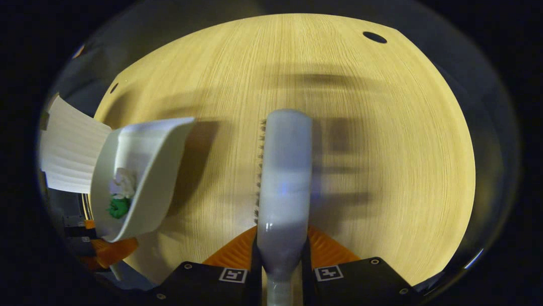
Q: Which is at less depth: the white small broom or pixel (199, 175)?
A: the white small broom
